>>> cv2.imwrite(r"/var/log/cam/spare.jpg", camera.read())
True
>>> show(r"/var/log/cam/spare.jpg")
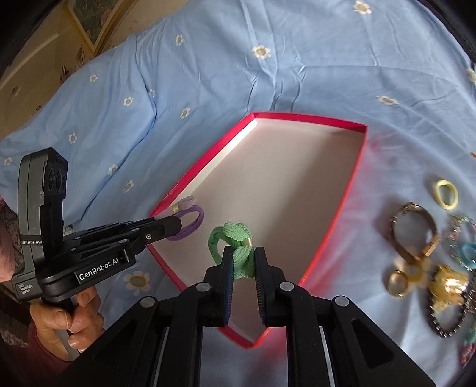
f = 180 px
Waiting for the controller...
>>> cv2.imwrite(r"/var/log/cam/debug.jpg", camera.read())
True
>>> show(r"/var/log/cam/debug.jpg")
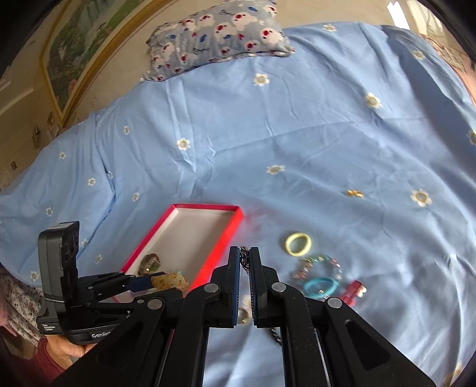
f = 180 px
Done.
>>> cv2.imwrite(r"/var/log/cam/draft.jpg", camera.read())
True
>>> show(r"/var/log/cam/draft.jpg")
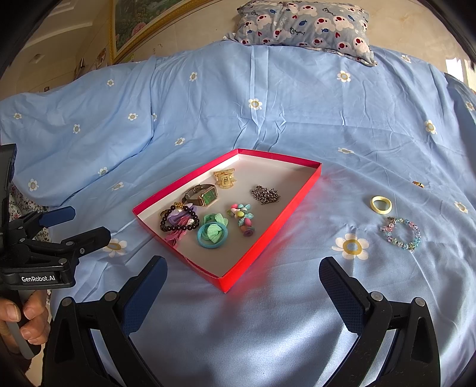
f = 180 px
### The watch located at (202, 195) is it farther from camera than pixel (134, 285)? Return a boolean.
True

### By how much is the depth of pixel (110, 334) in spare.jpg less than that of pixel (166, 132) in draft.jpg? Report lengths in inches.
27.3 in

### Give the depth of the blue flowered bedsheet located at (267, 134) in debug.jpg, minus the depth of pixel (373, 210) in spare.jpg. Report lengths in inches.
13.0 in

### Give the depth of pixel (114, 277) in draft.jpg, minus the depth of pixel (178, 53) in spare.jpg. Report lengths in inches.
-11.3 in

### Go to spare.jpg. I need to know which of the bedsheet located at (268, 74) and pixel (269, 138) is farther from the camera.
The bedsheet located at (268, 74)

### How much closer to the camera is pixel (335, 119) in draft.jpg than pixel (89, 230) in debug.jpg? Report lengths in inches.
6.7 in

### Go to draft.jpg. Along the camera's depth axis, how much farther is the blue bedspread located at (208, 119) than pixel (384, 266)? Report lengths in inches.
Approx. 18.6 in

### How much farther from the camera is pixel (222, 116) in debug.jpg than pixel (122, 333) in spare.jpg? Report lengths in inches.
18.8 in

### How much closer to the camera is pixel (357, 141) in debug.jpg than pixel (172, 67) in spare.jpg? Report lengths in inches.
6.0 in

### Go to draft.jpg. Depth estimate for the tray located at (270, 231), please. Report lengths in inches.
Approx. 7.9 in

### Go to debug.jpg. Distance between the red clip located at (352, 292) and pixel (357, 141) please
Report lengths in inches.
Approx. 13.7 in

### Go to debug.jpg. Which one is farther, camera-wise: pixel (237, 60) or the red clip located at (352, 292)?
Pixel (237, 60)

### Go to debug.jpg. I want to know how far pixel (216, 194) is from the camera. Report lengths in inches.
Approx. 17.5 in

